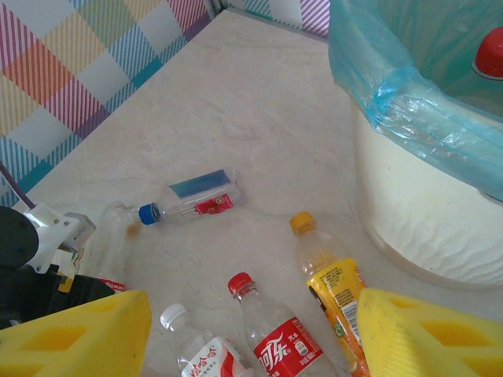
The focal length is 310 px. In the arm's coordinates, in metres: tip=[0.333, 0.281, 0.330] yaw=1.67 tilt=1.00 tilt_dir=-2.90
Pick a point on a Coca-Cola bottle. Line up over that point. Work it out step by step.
Coca-Cola bottle: pixel (281, 343)
Spot straight below the gripper: (309, 348)
Offset right in the picture ~ -0.028 m
Offset up in the picture ~ 0.005 m
Picture right, in the arm's axes = (cos(yaw), sin(yaw)) = (cos(1.67), sin(1.67)) = (-0.099, 0.995)
Picture up, in the arm's axes = (-sin(yaw), cos(yaw)) = (-0.995, -0.099)
Move = offset right * picture right + offset up * picture up = -0.028 * (-0.099, 0.995) + 0.005 * (-0.995, -0.099) = (-0.002, -0.028) m
Goal = tip + move = (0.333, 0.281) + (-0.002, -0.028) = (0.331, 0.253) m
Distance to move = sqrt((-0.002)**2 + (-0.028)**2) = 0.028 m
Already lined up (within 0.02 m)? 0.028 >= 0.02, so no
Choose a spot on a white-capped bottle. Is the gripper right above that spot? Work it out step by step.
White-capped bottle: pixel (205, 355)
Spot straight below the gripper: (309, 348)
Offset right in the picture ~ -0.110 m
Offset up in the picture ~ -0.005 m
Picture right, in the arm's axes = (cos(yaw), sin(yaw)) = (cos(1.67), sin(1.67)) = (-0.099, 0.995)
Picture up, in the arm's axes = (-sin(yaw), cos(yaw)) = (-0.995, -0.099)
Move = offset right * picture right + offset up * picture up = -0.110 * (-0.099, 0.995) + (-0.005) * (-0.995, -0.099) = (0.016, -0.109) m
Goal = tip + move = (0.333, 0.281) + (0.016, -0.109) = (0.349, 0.172) m
Distance to move = sqrt(0.016**2 + (-0.109)**2) = 0.110 m
Lined up (within 0.02 m)? 0.110 >= 0.02, so no
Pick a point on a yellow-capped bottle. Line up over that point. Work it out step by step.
Yellow-capped bottle: pixel (335, 284)
Spot straight below the gripper: (309, 348)
Offset right in the picture ~ 0.034 m
Offset up in the picture ~ 0.060 m
Picture right, in the arm's axes = (cos(yaw), sin(yaw)) = (cos(1.67), sin(1.67)) = (-0.099, 0.995)
Picture up, in the arm's axes = (-sin(yaw), cos(yaw)) = (-0.995, -0.099)
Move = offset right * picture right + offset up * picture up = 0.034 * (-0.099, 0.995) + 0.060 * (-0.995, -0.099) = (-0.063, 0.028) m
Goal = tip + move = (0.333, 0.281) + (-0.063, 0.028) = (0.270, 0.309) m
Distance to move = sqrt((-0.063)**2 + 0.028**2) = 0.069 m
Already lined up (within 0.02 m)? 0.069 >= 0.02, so no
